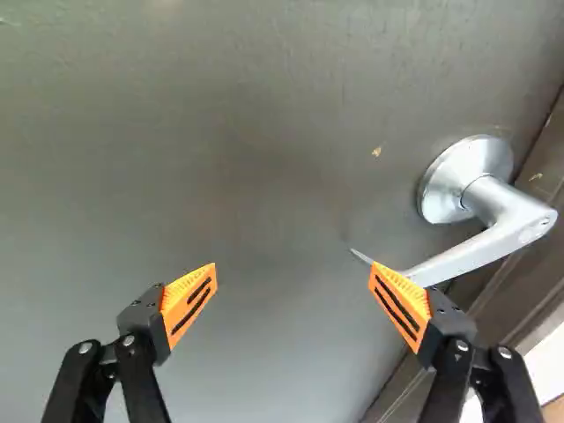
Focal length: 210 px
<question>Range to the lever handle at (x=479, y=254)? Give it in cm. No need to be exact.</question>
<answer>Roughly 14 centimetres</answer>
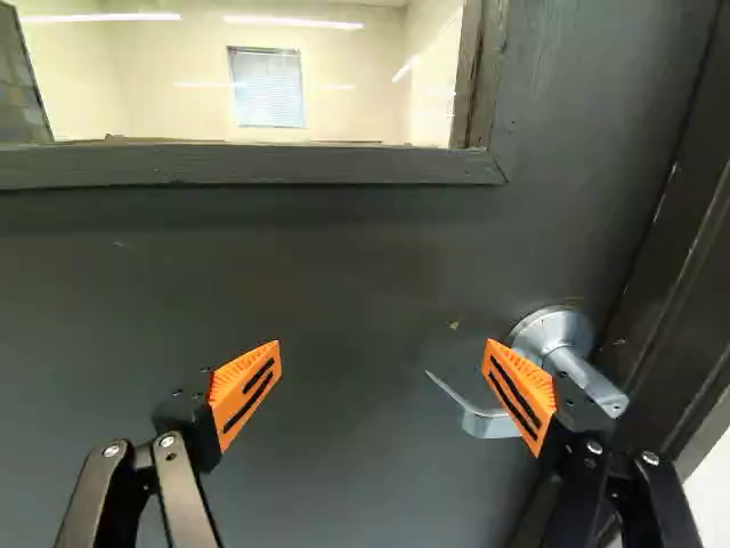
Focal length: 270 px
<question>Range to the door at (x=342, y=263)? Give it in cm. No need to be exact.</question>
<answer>Roughly 19 centimetres</answer>
